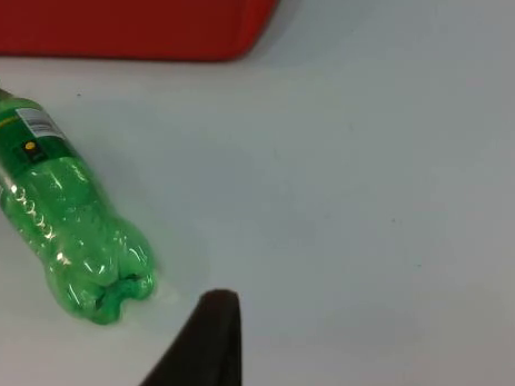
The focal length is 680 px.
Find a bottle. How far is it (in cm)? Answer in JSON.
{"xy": [96, 256], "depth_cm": 40.3}
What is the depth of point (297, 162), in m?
0.498
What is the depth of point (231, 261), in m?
0.448
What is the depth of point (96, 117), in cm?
54.0
